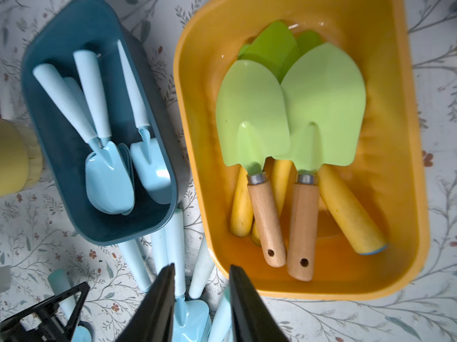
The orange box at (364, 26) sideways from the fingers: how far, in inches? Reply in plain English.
Taken left-right from the claw, the orange box at (364, 26) is located 5.0 in to the right.

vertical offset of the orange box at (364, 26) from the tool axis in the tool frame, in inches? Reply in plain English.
The up/down offset of the orange box at (364, 26) from the tool axis, in the end effector's frame, is 4.5 in up.

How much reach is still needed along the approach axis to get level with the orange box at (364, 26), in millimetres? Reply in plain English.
Only counting the approach direction, the orange box at (364, 26) is forward of the fingertip plane by 123 mm.

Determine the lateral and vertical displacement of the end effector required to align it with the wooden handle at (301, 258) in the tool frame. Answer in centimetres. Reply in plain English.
In the end effector's frame, pointing the fingers straight at the wooden handle at (301, 258) calls for a shift of 8.4 cm to the right and 5.3 cm down.

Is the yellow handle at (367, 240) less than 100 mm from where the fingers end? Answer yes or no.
No.

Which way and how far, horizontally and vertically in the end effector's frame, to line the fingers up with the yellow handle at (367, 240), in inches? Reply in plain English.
Aligning the claw with the yellow handle at (367, 240) in the tool frame takes 5.4 in to the right and 1.4 in down.

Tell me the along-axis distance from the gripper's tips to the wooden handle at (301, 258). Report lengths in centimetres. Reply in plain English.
The wooden handle at (301, 258) lies ahead of the gripper tips, along the gripper axis, by 5.5 cm.

